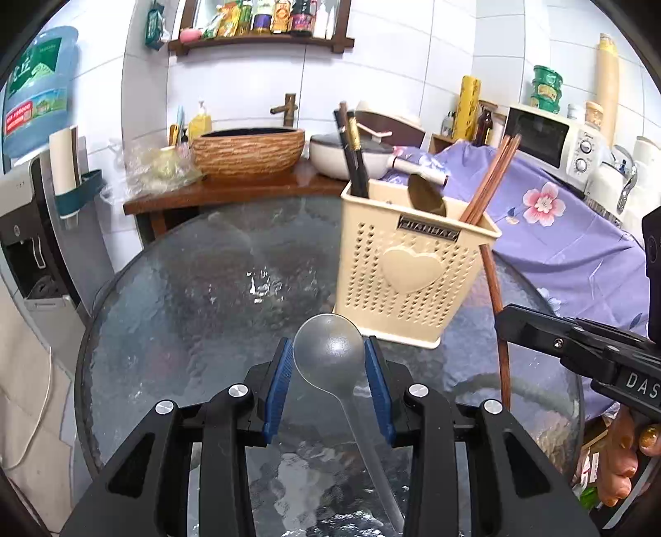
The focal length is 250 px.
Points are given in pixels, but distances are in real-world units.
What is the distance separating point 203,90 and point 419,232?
1.10 metres

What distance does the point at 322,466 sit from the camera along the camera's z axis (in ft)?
0.54

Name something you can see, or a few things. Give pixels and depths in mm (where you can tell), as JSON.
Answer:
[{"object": "woven basin", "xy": [248, 151], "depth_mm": 613}, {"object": "wooden counter", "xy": [231, 192], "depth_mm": 639}, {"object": "microwave", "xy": [554, 139]}, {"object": "translucent grey spoon", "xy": [329, 349], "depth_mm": 121}, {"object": "cream perforated utensil holder", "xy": [409, 281], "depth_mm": 227}, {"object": "purple flowered cloth", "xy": [570, 240]}]

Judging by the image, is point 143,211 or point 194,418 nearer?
point 194,418

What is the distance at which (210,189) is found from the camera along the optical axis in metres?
0.64

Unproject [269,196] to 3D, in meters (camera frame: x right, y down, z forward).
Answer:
(-0.172, -0.228, 0.675)

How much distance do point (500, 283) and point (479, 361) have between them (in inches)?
8.65

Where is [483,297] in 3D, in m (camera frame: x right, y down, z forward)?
(0.254, 0.033, 0.366)

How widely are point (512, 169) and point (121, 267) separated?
151.6 cm

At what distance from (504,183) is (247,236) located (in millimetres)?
891

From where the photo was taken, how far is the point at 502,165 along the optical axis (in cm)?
20.4

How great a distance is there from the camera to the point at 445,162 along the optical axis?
91.3cm

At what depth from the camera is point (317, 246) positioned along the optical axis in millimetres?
438

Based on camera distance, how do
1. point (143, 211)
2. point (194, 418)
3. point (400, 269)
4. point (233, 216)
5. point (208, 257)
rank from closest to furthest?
point (194, 418) < point (400, 269) < point (208, 257) < point (233, 216) < point (143, 211)

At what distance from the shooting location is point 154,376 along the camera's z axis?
0.671 feet

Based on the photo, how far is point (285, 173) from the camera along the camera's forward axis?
0.78m

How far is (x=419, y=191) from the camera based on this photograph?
21.3 centimetres

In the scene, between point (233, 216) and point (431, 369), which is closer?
point (431, 369)
